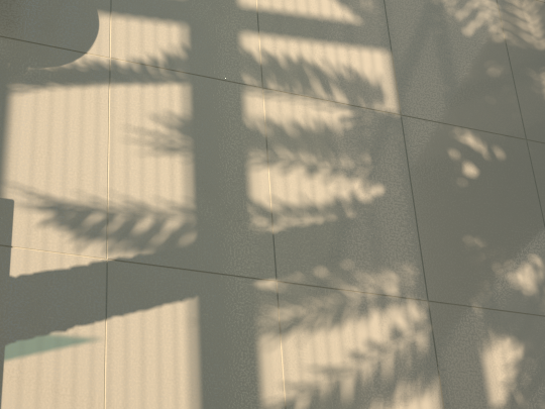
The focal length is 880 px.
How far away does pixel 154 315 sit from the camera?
383cm

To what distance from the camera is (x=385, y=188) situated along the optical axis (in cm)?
475

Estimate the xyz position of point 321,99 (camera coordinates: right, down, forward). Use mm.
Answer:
(254, -550, 4901)

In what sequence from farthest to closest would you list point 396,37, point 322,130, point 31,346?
point 396,37 > point 322,130 > point 31,346

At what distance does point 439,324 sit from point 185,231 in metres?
1.35

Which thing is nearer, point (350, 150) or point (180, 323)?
point (180, 323)

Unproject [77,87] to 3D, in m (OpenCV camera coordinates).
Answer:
(-0.94, -0.56, 4.30)

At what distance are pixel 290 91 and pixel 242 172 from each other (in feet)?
2.09

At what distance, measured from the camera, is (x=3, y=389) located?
3.38 m

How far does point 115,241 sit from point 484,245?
2.02 m

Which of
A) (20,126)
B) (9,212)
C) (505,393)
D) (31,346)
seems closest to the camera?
(31,346)

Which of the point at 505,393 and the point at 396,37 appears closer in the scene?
the point at 505,393

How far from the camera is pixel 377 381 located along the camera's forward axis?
4.12 metres

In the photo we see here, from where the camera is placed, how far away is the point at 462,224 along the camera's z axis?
4.83 meters

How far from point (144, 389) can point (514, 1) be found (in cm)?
371

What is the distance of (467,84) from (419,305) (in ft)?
5.18

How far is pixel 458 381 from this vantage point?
169 inches

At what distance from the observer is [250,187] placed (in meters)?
4.40

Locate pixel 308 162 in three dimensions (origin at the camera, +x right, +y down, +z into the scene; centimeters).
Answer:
(18, -21, 463)

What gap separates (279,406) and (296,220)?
99 centimetres

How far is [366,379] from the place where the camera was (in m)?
4.10

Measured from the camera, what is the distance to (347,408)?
3973 millimetres

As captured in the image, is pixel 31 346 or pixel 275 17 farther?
pixel 275 17
